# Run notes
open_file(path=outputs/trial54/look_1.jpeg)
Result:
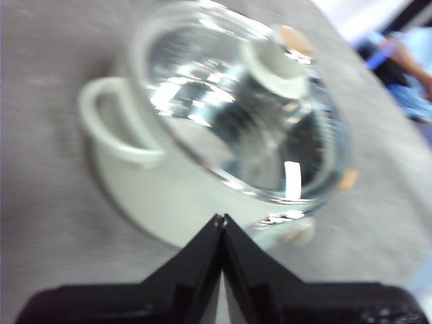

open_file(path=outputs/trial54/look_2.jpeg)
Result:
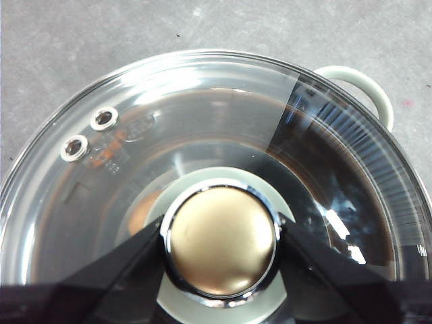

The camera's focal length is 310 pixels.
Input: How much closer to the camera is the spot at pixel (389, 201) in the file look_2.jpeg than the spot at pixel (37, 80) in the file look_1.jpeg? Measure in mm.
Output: 179 mm.
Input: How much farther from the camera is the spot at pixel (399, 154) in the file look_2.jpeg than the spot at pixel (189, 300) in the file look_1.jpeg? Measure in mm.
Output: 103 mm.
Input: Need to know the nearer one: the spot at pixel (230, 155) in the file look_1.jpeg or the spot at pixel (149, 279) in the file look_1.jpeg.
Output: The spot at pixel (149, 279) in the file look_1.jpeg.
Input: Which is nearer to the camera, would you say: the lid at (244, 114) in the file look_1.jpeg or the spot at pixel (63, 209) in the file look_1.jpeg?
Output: The spot at pixel (63, 209) in the file look_1.jpeg.
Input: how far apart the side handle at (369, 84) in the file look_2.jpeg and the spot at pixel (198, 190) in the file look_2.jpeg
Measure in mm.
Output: About 167 mm.
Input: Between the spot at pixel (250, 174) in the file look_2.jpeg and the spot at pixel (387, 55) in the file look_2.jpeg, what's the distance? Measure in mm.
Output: About 312 mm.
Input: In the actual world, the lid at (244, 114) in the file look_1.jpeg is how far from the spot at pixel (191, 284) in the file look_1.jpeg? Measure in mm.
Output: About 356 mm.
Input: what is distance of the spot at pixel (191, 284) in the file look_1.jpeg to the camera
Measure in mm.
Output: About 75 mm.
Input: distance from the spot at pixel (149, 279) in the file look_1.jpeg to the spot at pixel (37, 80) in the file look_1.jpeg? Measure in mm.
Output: About 353 mm.
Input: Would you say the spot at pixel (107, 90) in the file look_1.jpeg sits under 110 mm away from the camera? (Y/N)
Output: N.
